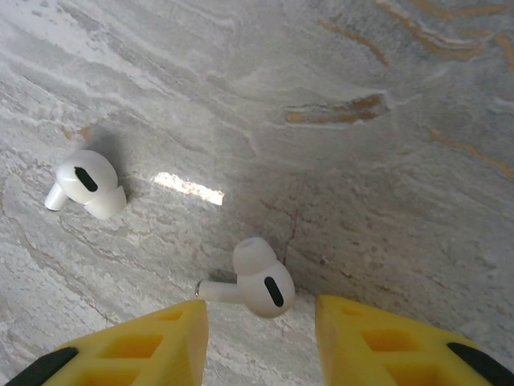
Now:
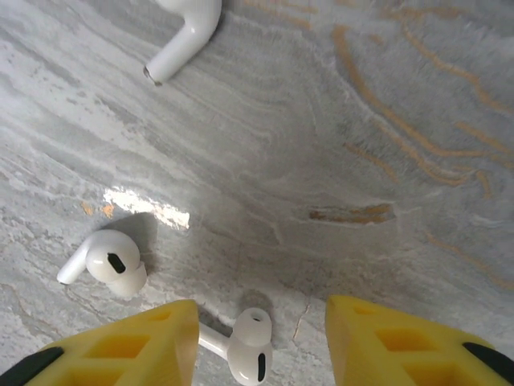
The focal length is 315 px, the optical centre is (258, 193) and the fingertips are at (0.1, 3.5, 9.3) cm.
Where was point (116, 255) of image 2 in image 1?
[84, 169]
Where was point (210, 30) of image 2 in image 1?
out of view
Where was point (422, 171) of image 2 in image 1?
[419, 44]
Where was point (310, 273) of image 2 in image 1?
[293, 190]
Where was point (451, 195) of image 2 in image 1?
[462, 72]
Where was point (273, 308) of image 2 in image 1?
[257, 234]
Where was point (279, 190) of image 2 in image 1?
[249, 90]
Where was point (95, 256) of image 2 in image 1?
[64, 173]
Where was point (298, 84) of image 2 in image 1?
out of view
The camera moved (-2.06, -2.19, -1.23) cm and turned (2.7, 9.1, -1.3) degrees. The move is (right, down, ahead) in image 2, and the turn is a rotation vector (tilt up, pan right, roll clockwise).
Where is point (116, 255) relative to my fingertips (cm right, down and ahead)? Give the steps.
In image 1: (84, 169)
Lens distortion: small
With the camera's turn undone = (84, 169) rotated by (-2.7, -9.1, 1.3) degrees = (13, 177)
Parallax in x = 13 - 116 = -103 px
Pixels from centre = 13 - 258 = -245 px
Depth = (focal length · move right - pixels from centre · move ahead) / parallax = (315 · (-2.06) - (-245) · (-1.23)) / (-103) = (-648.9 - 301.35) / (-103) = -950.25 / (-103) = 9.2 cm
Right of the camera = (x - centre x) · depth / focal length = (116 - 258) · 9.2 / 315 = -4.1 cm
Down from the camera = (y - centre y) · depth / focal length = (255 - 193) · 9.2 / 315 = 1.8 cm
Offset = (right, down, depth) - fingertips = (-4.1, 1.8, 9.2) - (0.1, 3.5, 9.3) = (-4.2, -1.7, -0.1) cm
Is that point where the fingertips would close? maybe
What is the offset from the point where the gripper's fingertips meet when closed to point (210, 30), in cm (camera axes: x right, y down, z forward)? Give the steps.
In image 1: out of view, so can't triangulate
Estimated depth ≈ 7.9 cm
Right of the camera = (x - centre x) · depth / focal length = (210 - 258) · 7.9 / 315 = -1.2 cm
Down from the camera = (y - centre y) · depth / focal length = (30 - 193) · 7.9 / 315 = -4.1 cm
Offset = (right, down, depth) - fingertips = (-1.2, -4.1, 7.9) - (0.1, 3.5, 9.3) = (-1.3, -7.6, -1.4) cm
Is that point where the fingertips would close? no
